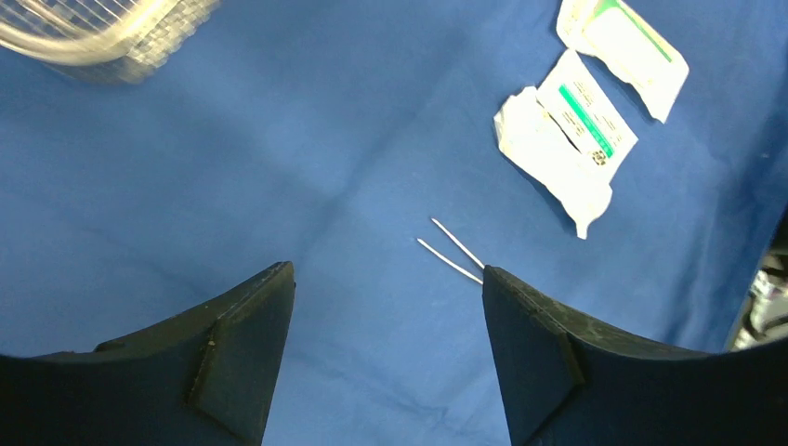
What distance is the cloth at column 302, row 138 from the robot's fingertips (millimeters)? Answer: 102 mm
